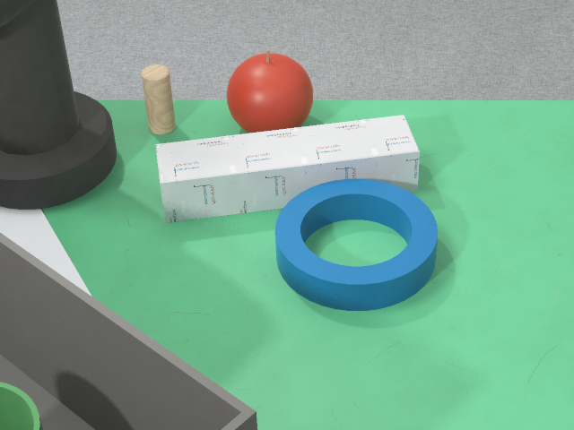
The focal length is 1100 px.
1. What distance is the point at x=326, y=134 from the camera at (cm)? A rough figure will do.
81 cm
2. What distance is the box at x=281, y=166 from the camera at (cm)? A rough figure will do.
78 cm
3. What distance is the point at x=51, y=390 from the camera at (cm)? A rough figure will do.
66 cm
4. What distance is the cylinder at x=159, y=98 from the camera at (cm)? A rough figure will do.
86 cm
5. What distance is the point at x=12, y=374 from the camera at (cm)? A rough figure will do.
68 cm
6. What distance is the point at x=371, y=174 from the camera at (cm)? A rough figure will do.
79 cm
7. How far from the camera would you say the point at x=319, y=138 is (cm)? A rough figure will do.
80 cm
